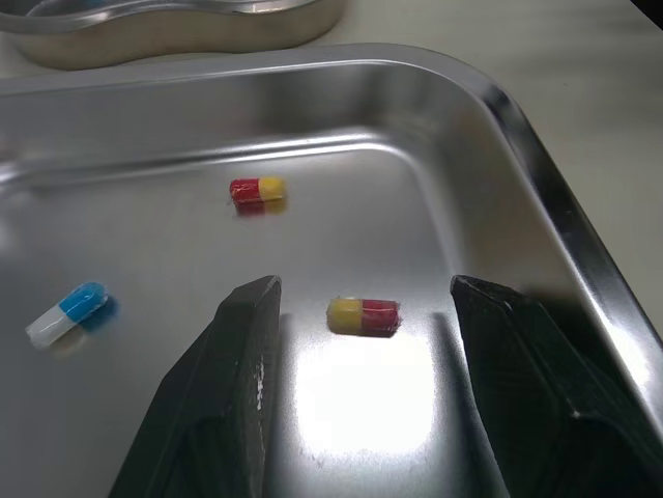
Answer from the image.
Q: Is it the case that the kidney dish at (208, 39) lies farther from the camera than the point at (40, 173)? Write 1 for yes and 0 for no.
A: 1
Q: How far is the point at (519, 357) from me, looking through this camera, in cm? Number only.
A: 7.2
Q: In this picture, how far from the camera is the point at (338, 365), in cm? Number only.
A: 10.8
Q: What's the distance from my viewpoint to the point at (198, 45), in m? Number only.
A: 0.182
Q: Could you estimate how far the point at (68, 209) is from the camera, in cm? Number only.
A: 14.3
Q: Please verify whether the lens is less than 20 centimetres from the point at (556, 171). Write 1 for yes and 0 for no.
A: 1
